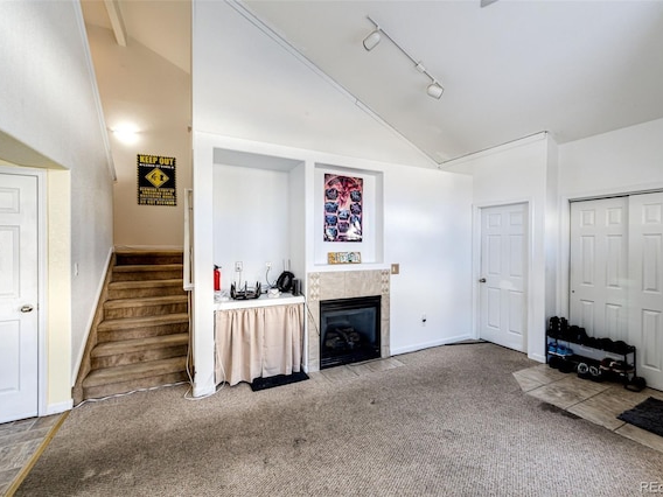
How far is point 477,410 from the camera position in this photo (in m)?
2.71

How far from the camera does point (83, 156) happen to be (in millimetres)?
3347

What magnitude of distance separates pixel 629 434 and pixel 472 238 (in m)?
2.96

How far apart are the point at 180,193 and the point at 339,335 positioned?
451cm

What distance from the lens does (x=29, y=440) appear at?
2373mm

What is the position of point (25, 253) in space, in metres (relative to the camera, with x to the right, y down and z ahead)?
(-2.56, 0.04, 2.66)

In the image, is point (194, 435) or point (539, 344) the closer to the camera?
point (194, 435)

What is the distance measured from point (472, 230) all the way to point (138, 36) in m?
6.65

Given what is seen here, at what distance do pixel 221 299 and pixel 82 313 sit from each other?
1.33m

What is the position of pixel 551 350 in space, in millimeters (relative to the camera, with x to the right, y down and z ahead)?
(2752, 1274, 3724)

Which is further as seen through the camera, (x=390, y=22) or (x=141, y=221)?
(x=141, y=221)

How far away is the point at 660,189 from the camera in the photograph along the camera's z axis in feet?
10.1

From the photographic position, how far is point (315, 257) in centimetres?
398

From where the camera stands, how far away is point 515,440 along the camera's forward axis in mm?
2278

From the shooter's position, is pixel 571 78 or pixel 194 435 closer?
pixel 194 435

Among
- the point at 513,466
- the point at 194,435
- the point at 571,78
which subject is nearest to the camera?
the point at 513,466

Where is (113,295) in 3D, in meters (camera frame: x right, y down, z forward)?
(-2.79, 0.61, 4.05)

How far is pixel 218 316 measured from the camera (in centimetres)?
318

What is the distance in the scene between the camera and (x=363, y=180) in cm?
423

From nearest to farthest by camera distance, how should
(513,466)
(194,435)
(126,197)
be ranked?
(513,466) → (194,435) → (126,197)

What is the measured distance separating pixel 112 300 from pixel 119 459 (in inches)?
94.3

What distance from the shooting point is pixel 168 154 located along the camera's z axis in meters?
6.16

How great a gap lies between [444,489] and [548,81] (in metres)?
3.75
